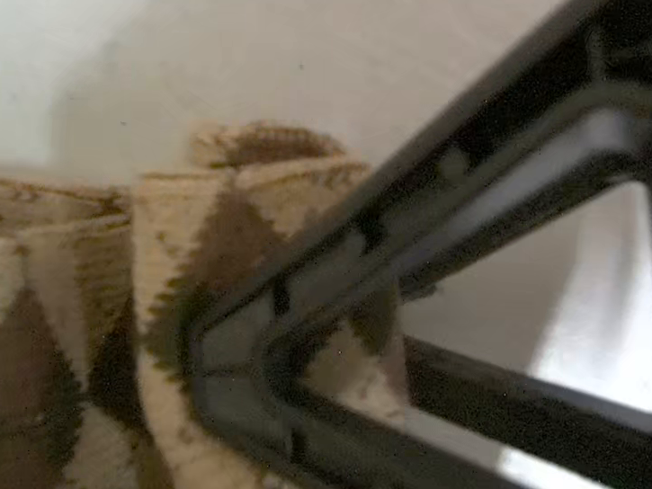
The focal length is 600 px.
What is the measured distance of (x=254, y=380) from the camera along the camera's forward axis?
8.1cm

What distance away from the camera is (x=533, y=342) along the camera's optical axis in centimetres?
12.9

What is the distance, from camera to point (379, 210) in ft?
0.235

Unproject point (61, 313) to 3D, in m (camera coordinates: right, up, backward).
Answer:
(-0.042, -0.010, -0.099)

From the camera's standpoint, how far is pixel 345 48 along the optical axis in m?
0.115

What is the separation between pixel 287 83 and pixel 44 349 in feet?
0.195

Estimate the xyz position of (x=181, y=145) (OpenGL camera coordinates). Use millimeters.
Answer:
(-26, 17, -110)

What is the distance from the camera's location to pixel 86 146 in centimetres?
10.7

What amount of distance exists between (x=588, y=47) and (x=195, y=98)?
2.94 inches

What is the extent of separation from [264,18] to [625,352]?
104 mm

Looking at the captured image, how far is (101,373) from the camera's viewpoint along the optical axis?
10.3 cm

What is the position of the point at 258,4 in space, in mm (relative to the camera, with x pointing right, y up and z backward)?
(-12, 41, -111)

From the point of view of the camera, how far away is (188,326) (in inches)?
3.51

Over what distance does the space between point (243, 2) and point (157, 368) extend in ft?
0.204

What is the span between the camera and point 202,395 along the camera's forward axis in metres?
0.087

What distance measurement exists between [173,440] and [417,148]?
0.056 meters

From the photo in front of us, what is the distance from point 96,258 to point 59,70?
0.101 ft

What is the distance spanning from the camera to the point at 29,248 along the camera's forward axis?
9.6 cm
